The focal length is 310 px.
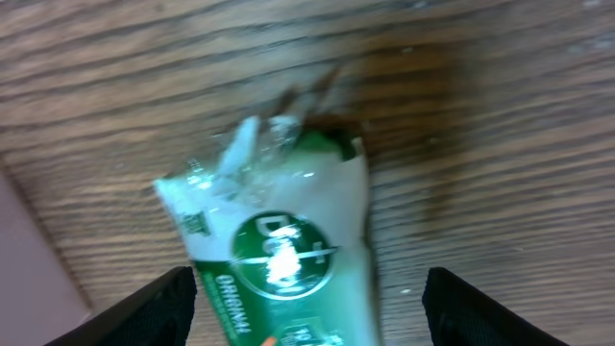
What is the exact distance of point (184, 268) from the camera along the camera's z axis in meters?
0.092

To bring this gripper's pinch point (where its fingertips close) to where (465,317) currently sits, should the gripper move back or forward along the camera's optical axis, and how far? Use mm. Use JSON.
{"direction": "back", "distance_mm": 24}

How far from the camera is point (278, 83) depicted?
93mm

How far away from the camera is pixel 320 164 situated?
0.284 ft

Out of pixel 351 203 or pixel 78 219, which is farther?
pixel 78 219

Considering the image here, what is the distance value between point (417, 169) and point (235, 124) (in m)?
0.060

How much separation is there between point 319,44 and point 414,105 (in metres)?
0.032

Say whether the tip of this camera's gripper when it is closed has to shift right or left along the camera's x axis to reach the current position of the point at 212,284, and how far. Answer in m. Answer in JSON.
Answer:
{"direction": "left", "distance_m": 0.030}

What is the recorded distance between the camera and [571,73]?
83mm

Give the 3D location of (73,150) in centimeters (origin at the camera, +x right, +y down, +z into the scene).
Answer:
(-8.3, -0.8, 11.1)

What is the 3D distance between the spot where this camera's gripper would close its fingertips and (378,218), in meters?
0.034

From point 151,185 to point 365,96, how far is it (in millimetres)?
81

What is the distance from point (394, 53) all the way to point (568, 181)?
6.7cm

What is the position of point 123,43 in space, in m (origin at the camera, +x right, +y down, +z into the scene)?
(-0.055, -0.039, 0.093)

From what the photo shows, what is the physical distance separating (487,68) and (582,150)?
3.9 centimetres

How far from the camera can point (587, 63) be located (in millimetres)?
81

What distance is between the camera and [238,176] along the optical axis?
0.091 m

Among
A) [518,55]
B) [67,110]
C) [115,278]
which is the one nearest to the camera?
[518,55]

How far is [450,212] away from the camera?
104mm

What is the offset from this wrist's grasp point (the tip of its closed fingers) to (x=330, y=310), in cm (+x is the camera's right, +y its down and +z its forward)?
(0.8, 1.0, 0.6)

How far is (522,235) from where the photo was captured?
0.104 m

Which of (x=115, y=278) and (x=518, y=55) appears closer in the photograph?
(x=518, y=55)

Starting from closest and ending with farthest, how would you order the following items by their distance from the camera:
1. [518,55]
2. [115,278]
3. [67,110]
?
[518,55] → [67,110] → [115,278]

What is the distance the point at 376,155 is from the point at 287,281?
0.048 m

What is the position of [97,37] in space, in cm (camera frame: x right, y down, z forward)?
(-6.3, -4.0, 9.3)

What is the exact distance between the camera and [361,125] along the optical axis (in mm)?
95

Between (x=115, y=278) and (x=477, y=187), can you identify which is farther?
(x=115, y=278)
